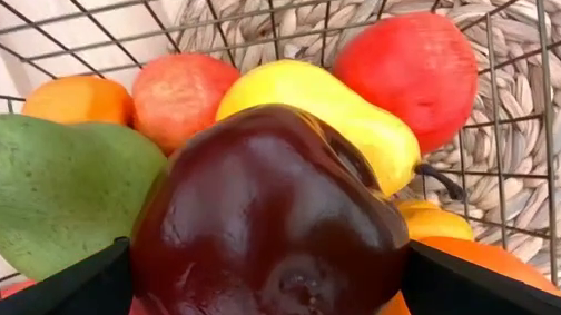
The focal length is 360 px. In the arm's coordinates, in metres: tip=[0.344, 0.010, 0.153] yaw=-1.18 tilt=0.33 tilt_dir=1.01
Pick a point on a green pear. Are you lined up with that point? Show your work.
Green pear: pixel (50, 183)
Where the gripper would land: (273, 250)
Offset right in the picture ≈ -0.070 m
Offset up in the picture ≈ 0.019 m
Picture right, in the arm's axes = (cos(yaw), sin(yaw)) = (cos(-1.18), sin(-1.18)) = (0.381, -0.925)
Picture up, in the arm's axes = (-sin(yaw), cos(yaw)) = (0.925, 0.381)
Move = offset right × picture right + offset up × picture up = -0.070 × (0.381, -0.925) + 0.019 × (0.925, 0.381) = (-0.009, 0.072) m
Goal = tip + move = (0.344, 0.010) + (-0.009, 0.072) = (0.335, 0.082) m
Distance to move = √((-0.009)² + 0.072²) = 0.073 m
Lined up (within 0.02 m)? 0.073 ≥ 0.02, so no
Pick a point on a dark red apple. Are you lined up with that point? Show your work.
Dark red apple: pixel (272, 244)
Where the gripper would land: (273, 250)
Offset right in the picture ≈ 0.003 m
Offset up in the picture ≈ 0.009 m
Picture right, in the arm's axes = (cos(yaw), sin(yaw)) = (cos(-1.18), sin(-1.18)) = (0.381, -0.925)
Picture up, in the arm's axes = (-sin(yaw), cos(yaw)) = (0.925, 0.381)
Move = offset right × picture right + offset up × picture up = 0.003 × (0.381, -0.925) + 0.009 × (0.925, 0.381) = (0.009, 0.001) m
Goal = tip + move = (0.344, 0.010) + (0.009, 0.001) = (0.353, 0.011) m
Distance to move = √(0.009² + 0.001²) = 0.009 m
Lined up (within 0.02 m)? 0.009 < 0.02, so yes
